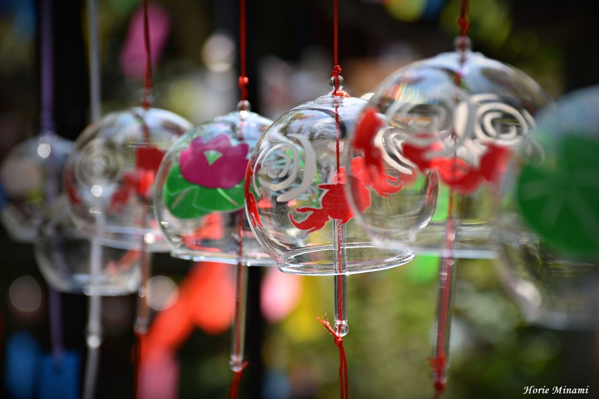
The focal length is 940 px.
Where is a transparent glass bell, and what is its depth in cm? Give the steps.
Location: (444, 146)
Edge pixels: (404, 245), (483, 56)
Size in the image = √((483 - 404)² + (245 - 56)²) = 205 px
Physical size ≈ 7.6 cm
Distance from the camera = focal length × physical size / size in the image = 940 × 7.6 / 205 = 34.8 cm
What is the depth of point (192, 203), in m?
0.409
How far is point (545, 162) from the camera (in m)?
0.294
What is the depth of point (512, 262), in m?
0.316
